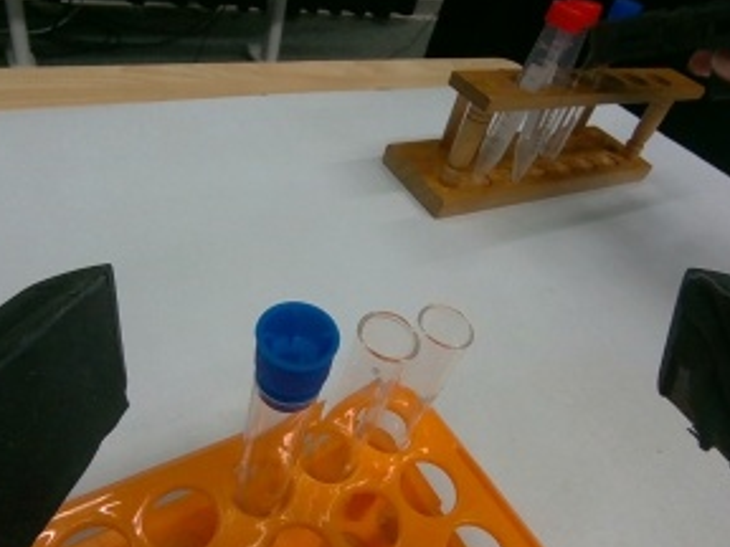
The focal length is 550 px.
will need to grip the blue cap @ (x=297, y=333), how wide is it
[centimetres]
1.4 cm
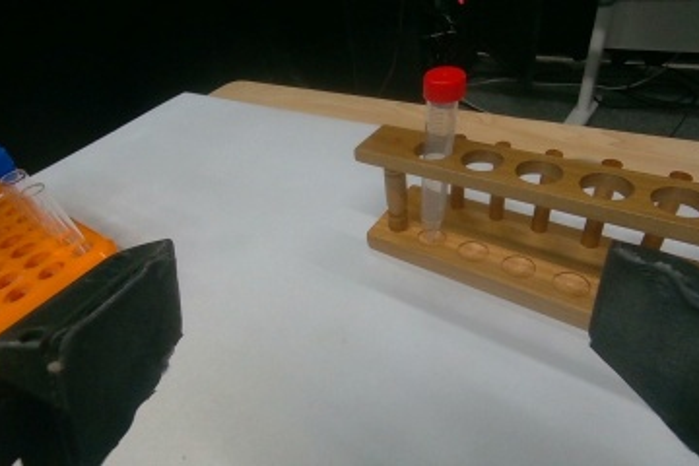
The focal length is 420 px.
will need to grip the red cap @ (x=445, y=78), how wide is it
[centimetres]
2.0 cm
